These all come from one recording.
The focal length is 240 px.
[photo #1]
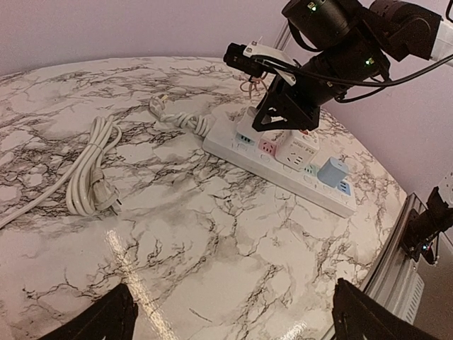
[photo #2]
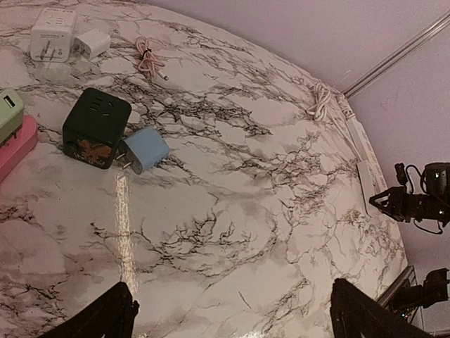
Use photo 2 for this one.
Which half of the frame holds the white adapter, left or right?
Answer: left
